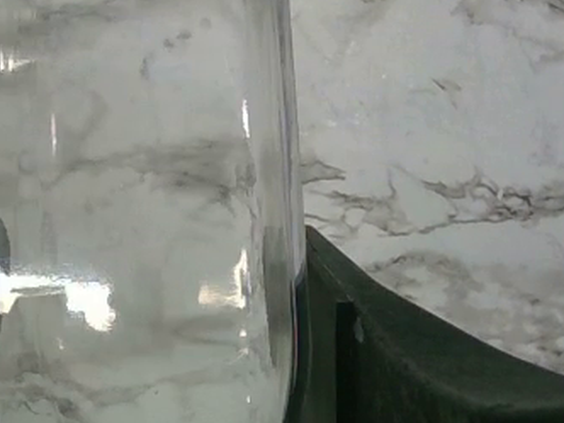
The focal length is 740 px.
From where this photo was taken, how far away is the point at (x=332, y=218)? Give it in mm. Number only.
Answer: 375
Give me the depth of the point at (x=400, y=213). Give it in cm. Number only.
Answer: 38.0
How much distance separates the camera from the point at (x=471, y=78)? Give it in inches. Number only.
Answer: 14.8
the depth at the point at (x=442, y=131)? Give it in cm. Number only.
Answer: 37.7
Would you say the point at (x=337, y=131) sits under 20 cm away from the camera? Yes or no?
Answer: no
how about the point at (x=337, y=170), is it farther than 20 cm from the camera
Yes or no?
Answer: yes
